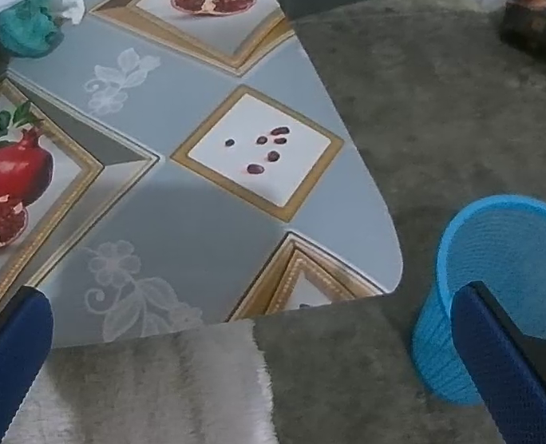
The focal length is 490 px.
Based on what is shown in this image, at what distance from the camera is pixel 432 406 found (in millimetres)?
621

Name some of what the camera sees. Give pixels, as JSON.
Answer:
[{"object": "blue mesh bin", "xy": [522, 288]}]

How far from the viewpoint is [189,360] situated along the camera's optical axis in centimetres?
24.7

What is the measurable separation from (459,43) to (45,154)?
109.8cm

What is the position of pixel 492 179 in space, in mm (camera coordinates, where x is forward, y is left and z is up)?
(849, -404, 70)

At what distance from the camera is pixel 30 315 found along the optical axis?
0.096 meters

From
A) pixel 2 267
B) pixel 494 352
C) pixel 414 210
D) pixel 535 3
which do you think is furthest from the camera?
pixel 535 3

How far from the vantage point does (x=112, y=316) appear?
0.602ft

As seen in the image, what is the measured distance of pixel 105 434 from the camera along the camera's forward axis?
0.698 feet

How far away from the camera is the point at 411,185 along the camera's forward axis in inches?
32.57

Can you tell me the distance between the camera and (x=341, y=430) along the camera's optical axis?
59.8cm

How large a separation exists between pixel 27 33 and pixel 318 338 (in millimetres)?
542

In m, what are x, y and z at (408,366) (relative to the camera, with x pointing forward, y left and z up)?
(0.652, -0.187, -0.203)

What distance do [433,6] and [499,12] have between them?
0.712 feet

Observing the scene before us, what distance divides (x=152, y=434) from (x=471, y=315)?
0.176m

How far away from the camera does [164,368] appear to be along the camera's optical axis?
0.238m

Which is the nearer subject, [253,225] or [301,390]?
[253,225]
